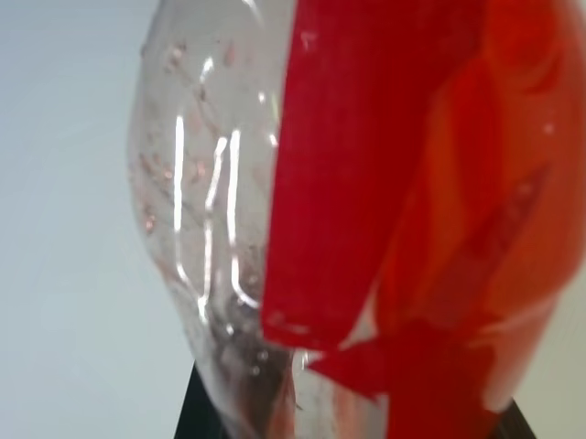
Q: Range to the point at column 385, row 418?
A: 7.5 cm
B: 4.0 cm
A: A
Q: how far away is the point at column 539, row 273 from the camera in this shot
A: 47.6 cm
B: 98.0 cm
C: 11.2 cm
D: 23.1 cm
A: D
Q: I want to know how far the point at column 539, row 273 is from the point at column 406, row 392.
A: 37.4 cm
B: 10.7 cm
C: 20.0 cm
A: C
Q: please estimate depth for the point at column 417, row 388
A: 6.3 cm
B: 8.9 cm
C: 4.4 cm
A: B
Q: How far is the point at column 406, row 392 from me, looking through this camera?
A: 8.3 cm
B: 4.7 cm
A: A
